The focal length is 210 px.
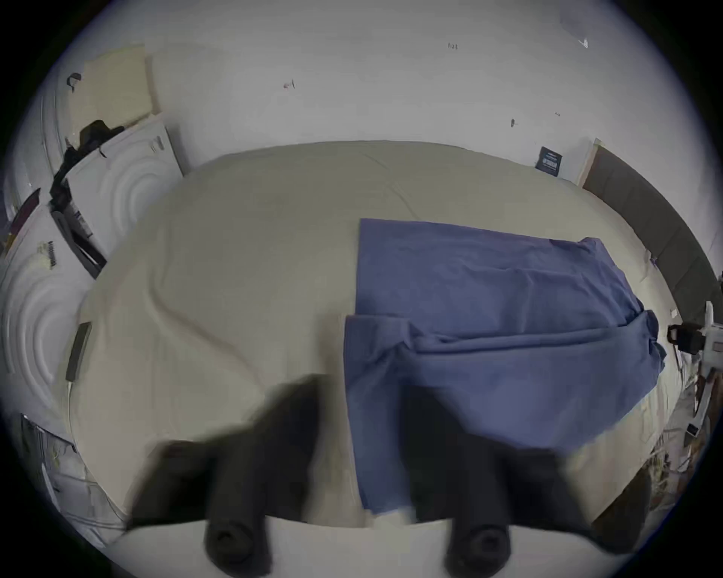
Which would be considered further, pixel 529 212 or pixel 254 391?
pixel 529 212

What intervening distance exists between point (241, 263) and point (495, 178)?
686 mm

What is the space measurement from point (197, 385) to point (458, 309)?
0.295 metres

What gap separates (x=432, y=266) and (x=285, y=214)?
10.16 inches

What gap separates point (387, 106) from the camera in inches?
25.80

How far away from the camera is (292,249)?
285 millimetres

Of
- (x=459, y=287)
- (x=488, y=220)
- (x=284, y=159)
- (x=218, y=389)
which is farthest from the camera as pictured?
(x=284, y=159)

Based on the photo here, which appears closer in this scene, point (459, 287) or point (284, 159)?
point (459, 287)

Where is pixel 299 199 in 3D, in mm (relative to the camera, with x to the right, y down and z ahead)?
(-120, -174, 377)

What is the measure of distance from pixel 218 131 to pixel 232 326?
1.051m

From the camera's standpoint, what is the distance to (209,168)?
2.072ft

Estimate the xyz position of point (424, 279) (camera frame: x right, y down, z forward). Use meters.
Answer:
(0.073, -0.012, 0.245)

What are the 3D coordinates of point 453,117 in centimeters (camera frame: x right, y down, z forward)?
(39.2, -73.8, 66.2)

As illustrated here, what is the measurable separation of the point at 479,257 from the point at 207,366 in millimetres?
363

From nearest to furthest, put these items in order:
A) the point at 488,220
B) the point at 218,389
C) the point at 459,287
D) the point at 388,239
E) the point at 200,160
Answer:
the point at 218,389 → the point at 459,287 → the point at 388,239 → the point at 488,220 → the point at 200,160

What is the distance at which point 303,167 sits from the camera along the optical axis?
0.503 meters

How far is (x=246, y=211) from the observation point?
0.361 meters

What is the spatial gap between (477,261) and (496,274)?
0.106ft

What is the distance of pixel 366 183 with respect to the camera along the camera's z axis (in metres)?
0.416

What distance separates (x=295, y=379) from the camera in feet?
0.587

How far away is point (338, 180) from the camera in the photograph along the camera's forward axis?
0.432 m

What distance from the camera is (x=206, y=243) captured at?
0.305 metres

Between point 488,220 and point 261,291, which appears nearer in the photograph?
point 261,291
